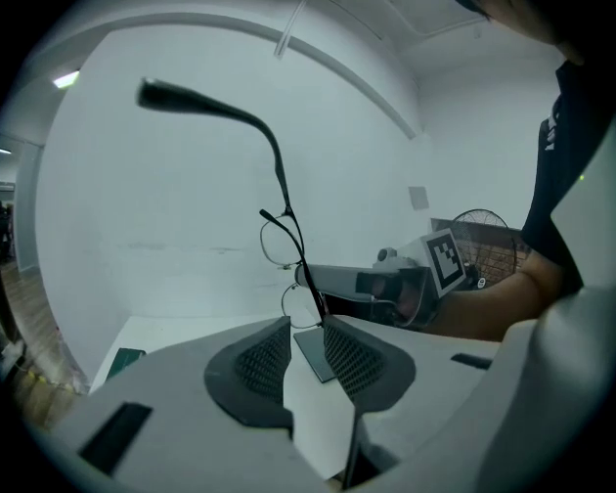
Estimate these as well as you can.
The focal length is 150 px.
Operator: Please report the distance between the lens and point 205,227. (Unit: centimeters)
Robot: 46cm.
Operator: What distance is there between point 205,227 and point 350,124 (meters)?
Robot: 0.90m.
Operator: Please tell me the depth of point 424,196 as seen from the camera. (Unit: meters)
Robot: 1.03m.
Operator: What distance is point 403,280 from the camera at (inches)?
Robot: 5in.
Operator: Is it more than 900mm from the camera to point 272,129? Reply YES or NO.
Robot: NO.
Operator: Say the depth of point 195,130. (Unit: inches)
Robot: 14in.
